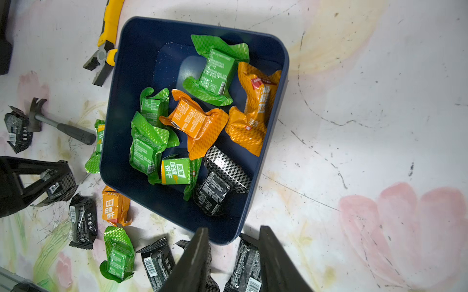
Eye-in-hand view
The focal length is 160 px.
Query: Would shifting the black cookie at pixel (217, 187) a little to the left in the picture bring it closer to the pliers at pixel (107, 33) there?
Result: Yes
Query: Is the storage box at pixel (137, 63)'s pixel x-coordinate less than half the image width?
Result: Yes
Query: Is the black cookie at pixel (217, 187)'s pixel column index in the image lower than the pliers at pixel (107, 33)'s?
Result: No
